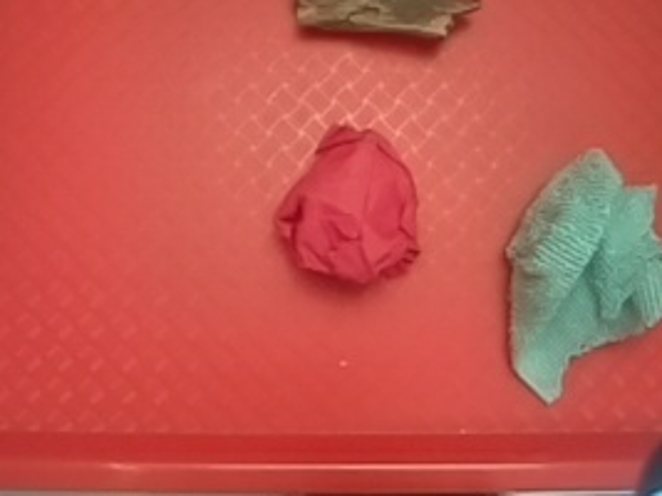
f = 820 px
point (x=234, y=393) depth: 0.290 m.
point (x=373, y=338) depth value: 0.292 m.
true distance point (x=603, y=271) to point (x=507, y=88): 0.076 m.
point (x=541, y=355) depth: 0.288 m.
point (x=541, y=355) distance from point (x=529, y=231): 0.044 m.
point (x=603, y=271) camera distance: 0.287 m.
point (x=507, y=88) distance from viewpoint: 0.302 m.
